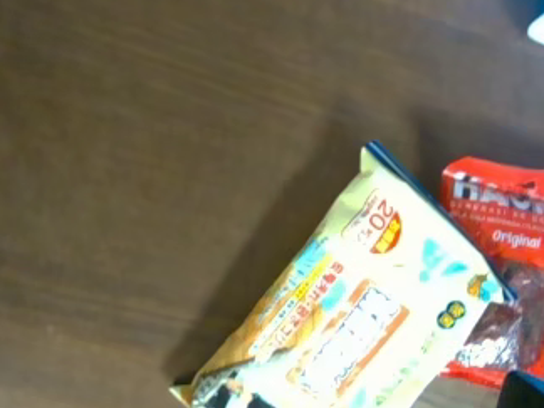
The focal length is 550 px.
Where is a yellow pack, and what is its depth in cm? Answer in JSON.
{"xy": [341, 329], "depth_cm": 34.4}
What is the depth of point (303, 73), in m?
0.378
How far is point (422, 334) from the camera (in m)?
0.347
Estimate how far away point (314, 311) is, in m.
0.342
